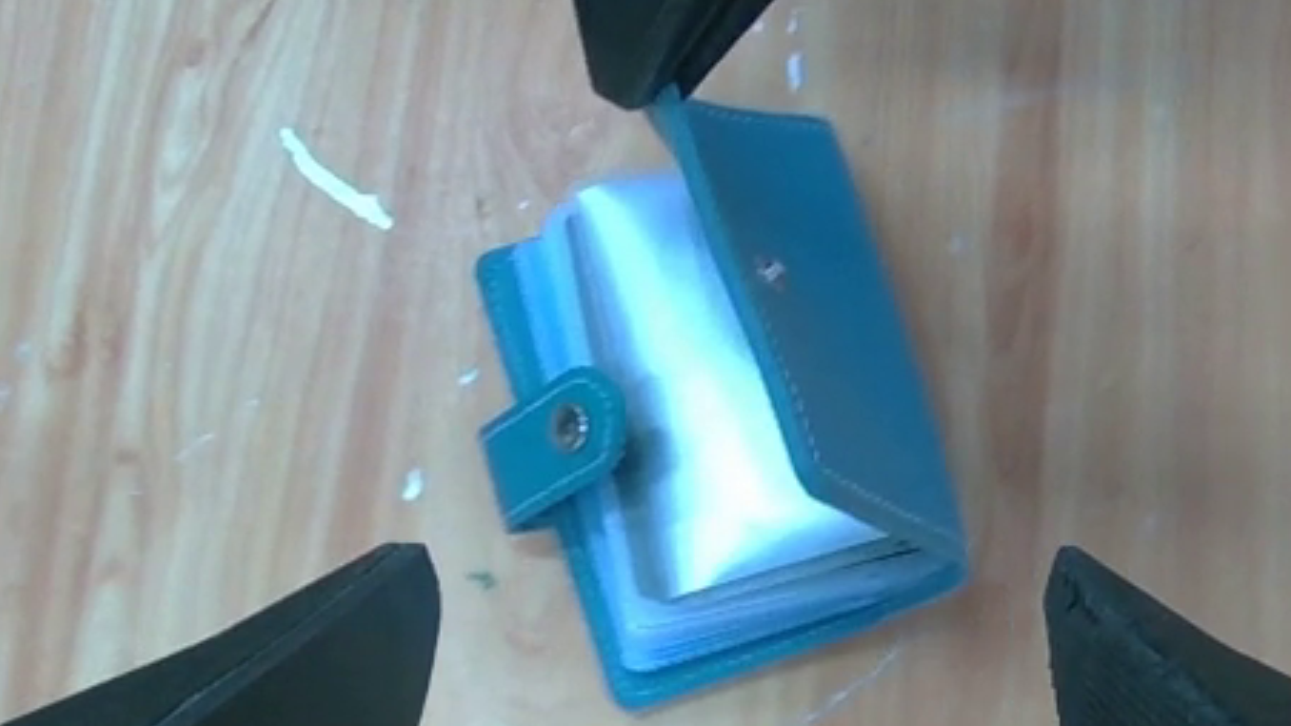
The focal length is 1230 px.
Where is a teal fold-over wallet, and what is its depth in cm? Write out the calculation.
Pixel: (712, 441)
Endpoints: (619, 180), (785, 654)
Size in pixels = √((785 − 619)² + (654 − 180)²) = 502 px
True size ≈ 10.1 cm
Depth = focal length × true size / size in pixels = 1230 × 10.1 / 502 = 24.7 cm
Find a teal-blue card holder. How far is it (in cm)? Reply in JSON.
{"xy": [764, 170], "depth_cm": 22.5}
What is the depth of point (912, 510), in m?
0.202
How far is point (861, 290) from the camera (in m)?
0.235
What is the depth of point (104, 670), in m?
0.260
